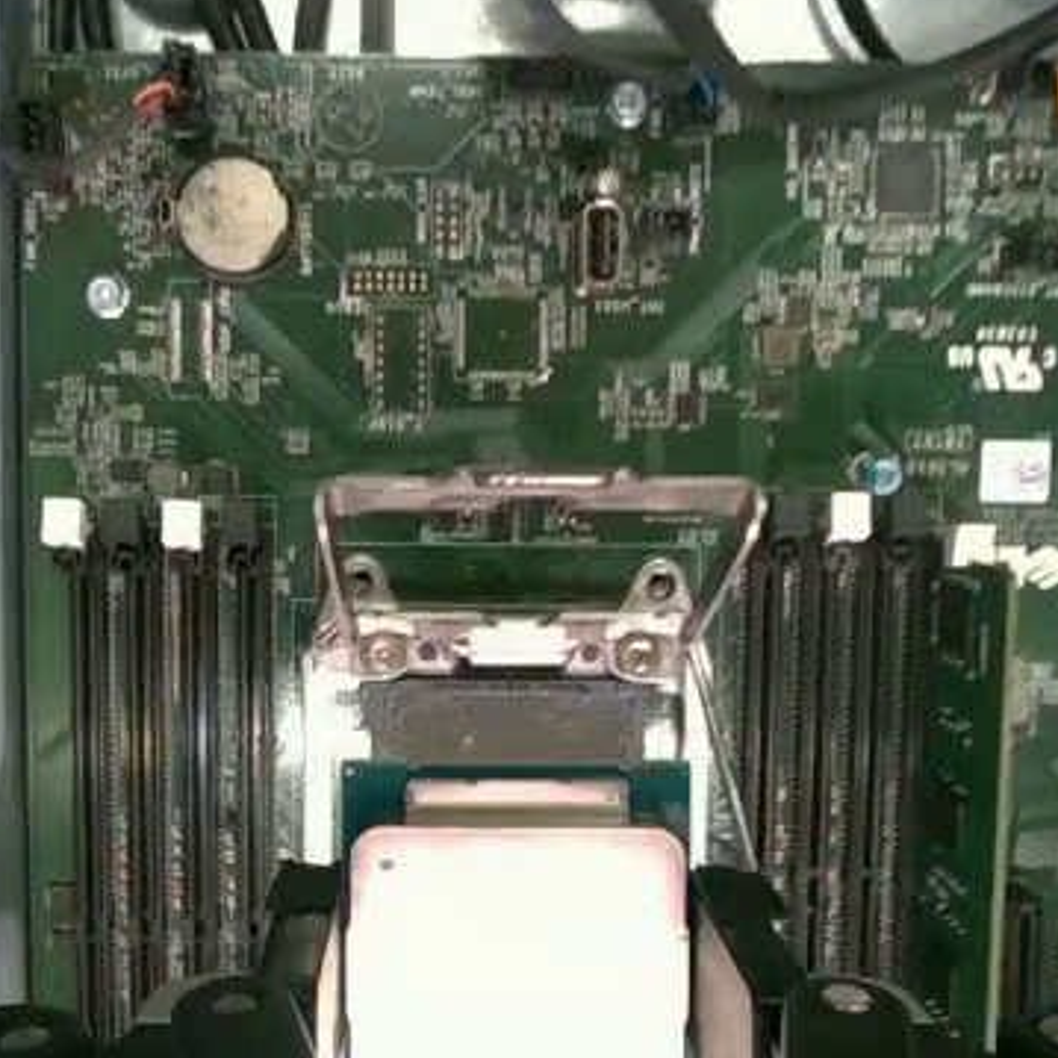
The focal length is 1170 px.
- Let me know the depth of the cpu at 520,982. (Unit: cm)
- Looks like 14.2 cm.
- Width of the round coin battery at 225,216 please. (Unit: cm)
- Looks like 2.1 cm.
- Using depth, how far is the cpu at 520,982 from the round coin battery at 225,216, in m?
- Around 0.136 m, point to point.
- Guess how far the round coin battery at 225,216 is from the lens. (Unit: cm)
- About 20.9 cm from the camera.
